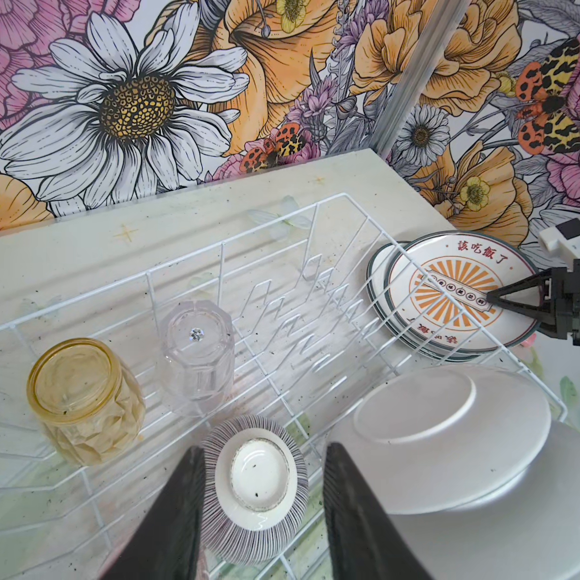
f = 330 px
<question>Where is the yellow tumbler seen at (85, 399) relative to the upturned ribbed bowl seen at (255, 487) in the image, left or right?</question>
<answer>left</answer>
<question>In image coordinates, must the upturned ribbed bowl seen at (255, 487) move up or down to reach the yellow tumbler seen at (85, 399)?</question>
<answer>up</answer>
